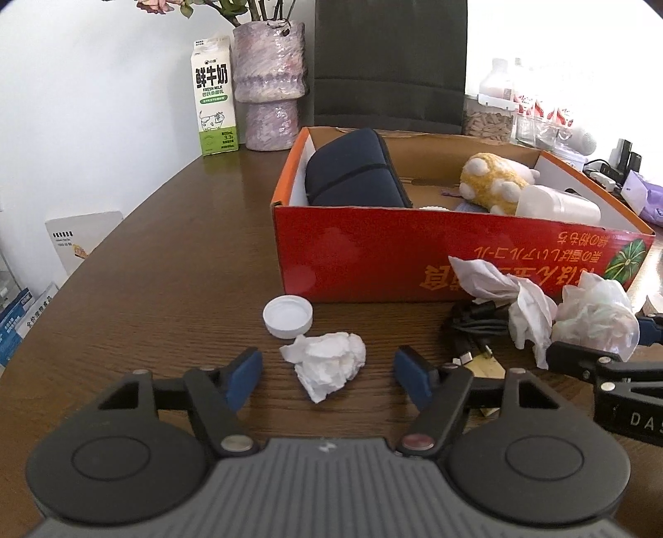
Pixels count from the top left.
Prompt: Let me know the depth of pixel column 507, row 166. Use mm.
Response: 277 millimeters

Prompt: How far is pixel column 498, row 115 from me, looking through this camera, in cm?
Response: 44.1 centimeters

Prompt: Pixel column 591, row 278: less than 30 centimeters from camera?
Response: yes

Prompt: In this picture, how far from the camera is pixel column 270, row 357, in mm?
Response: 174 millimeters

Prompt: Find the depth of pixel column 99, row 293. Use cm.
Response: 21.9 centimeters

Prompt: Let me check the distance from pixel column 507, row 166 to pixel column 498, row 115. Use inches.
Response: 10.5 inches

